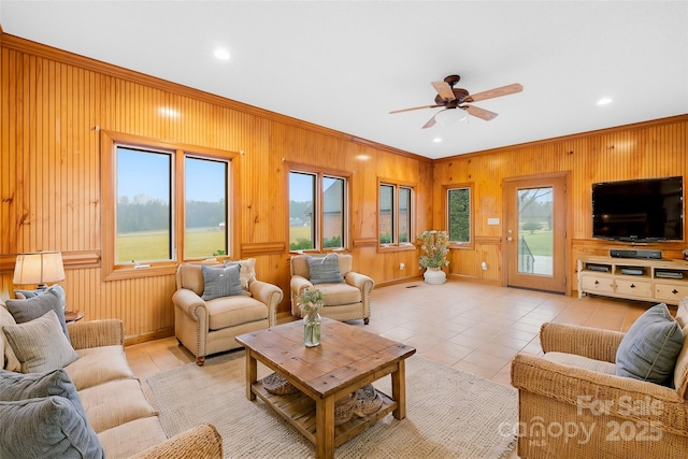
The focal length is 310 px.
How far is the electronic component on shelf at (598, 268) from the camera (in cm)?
523.8
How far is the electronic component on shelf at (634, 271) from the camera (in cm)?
487.9
